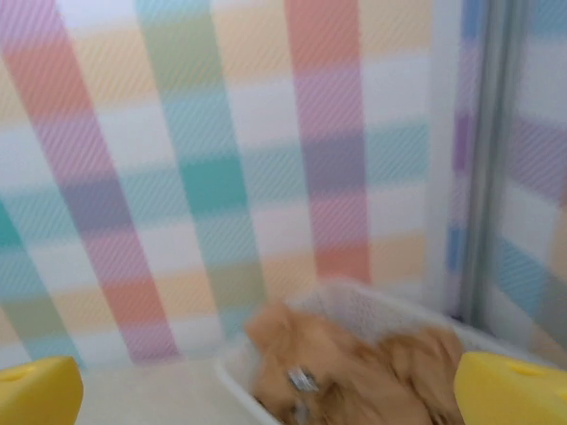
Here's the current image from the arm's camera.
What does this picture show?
A blurry view of a white basket holding brown cloth-like material, in front of a multicoloured checked backdrop, with gripper fingers at the lower edges.
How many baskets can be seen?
One
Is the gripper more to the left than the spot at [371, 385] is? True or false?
True
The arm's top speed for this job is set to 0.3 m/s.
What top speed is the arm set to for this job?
The arm's top speed is set to 0.3 m/s.
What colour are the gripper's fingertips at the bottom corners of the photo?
Yellow
